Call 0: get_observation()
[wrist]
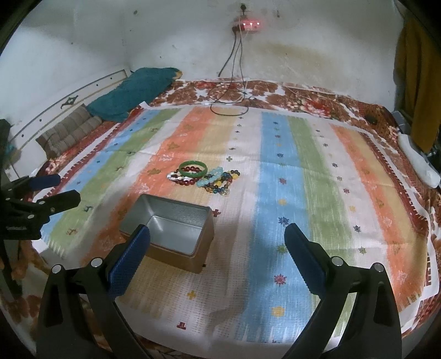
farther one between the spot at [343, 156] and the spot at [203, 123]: The spot at [203, 123].
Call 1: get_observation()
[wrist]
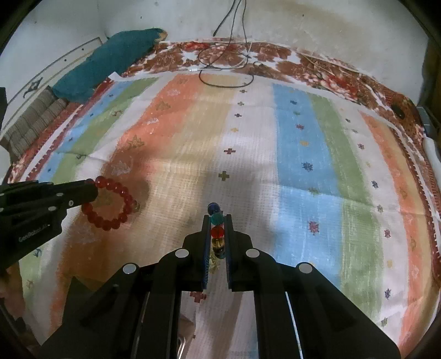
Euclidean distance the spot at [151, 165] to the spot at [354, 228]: 360 mm.
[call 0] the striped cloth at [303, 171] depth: 414 mm.
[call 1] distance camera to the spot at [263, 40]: 593 mm.
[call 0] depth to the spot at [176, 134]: 579 mm.
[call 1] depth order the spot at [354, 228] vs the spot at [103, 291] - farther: The spot at [354, 228].
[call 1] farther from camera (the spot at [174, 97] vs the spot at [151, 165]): The spot at [174, 97].
